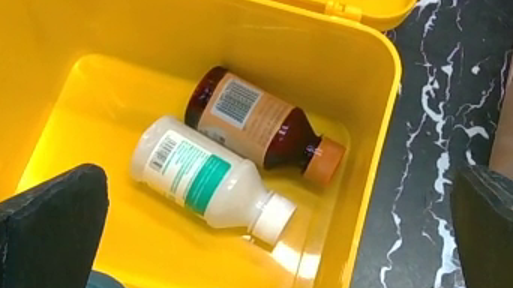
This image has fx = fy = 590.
Q: Is the brown bottle near (260, 126) wider than a width of 24 mm? Reply YES or NO.
A: YES.
Q: Is the white bottle near (183, 164) too broad to fit between fingers with a 50 mm opening? Reply YES or NO.
A: NO.
Q: how far and which way, in camera directions (left/right, up/down, forward/back), is the white bottle near (183, 164) from the brown bottle near (260, 126)? Answer in mm. No need to be exact. Positive means right and up and forward.
A: -43, -21, -13
